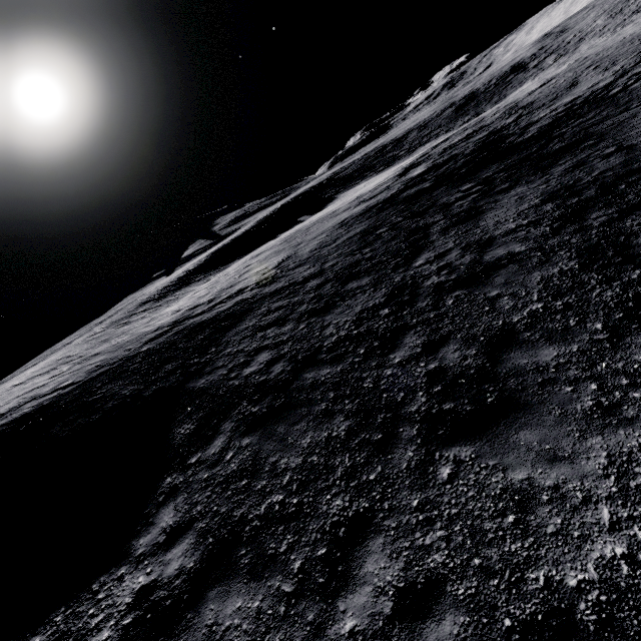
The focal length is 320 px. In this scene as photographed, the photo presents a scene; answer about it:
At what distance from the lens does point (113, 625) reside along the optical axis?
4.66 meters

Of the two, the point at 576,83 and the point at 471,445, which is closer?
the point at 471,445

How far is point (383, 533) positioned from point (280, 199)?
6699 centimetres

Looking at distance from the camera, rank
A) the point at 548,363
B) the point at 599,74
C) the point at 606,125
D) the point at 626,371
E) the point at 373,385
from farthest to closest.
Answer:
the point at 599,74 > the point at 606,125 > the point at 373,385 > the point at 548,363 > the point at 626,371

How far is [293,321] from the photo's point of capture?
10062mm

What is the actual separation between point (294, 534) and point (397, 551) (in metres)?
1.51

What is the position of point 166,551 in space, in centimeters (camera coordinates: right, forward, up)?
(-258, 538, -387)

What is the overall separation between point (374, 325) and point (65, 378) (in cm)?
1435

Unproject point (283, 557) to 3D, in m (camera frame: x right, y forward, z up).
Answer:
(-0.51, 4.43, -3.28)

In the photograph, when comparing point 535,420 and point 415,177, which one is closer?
point 535,420

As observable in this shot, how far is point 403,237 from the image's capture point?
11914 mm

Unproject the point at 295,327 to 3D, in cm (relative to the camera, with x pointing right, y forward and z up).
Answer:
(-74, 966, -20)

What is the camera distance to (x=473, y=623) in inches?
123

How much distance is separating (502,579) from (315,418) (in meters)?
3.61

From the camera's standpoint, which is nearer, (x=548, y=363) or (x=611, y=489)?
(x=611, y=489)

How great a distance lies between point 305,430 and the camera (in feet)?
20.0

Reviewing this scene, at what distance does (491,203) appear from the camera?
11.0 m

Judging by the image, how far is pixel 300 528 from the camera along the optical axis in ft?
15.3

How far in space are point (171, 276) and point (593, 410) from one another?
117 ft

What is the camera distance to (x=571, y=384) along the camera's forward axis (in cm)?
461

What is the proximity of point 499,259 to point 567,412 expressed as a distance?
4.70 m

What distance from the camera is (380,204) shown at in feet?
56.0

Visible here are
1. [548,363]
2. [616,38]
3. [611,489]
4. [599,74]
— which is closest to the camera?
[611,489]
